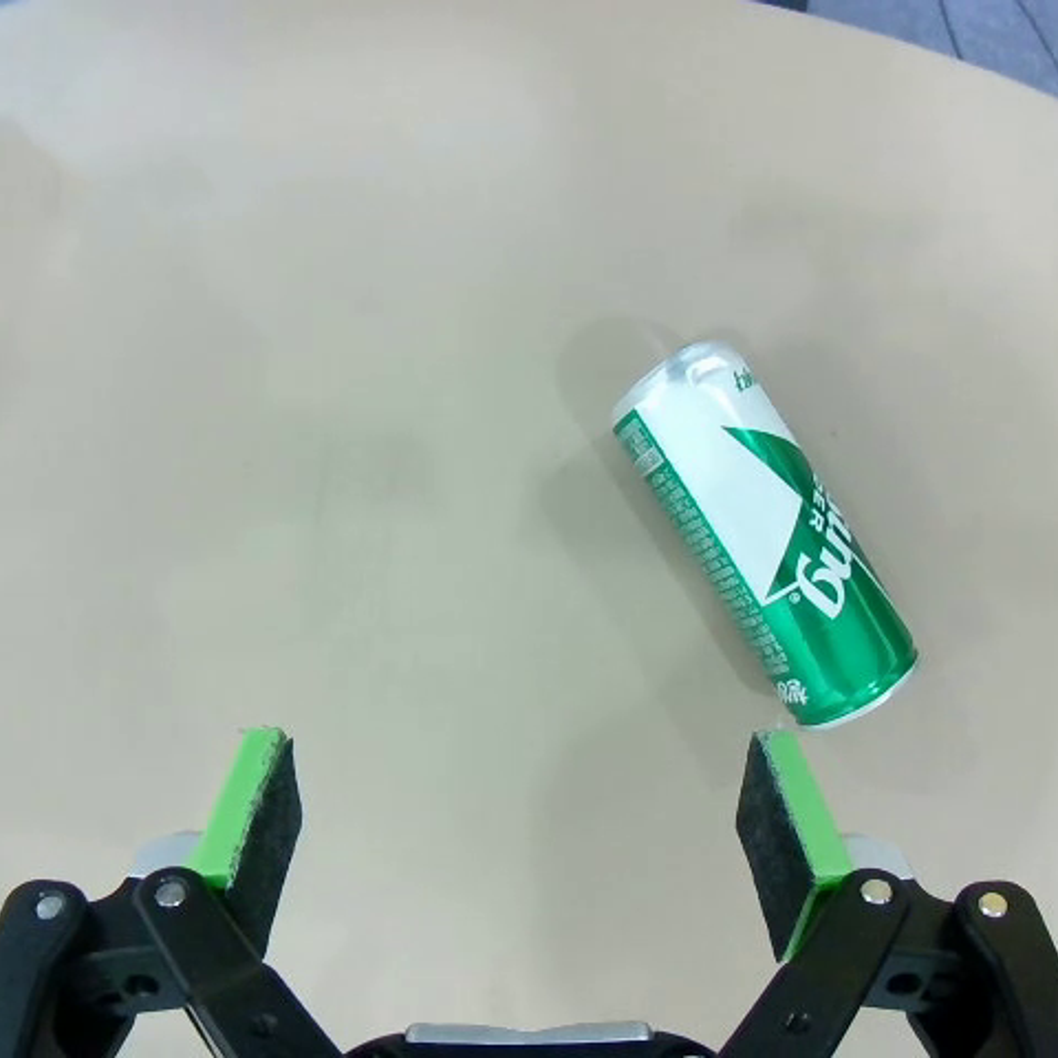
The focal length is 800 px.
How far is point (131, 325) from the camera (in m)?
0.314
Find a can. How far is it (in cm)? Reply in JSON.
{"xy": [697, 424], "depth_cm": 25.3}
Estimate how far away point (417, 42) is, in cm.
31.4
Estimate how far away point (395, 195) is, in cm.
31.1
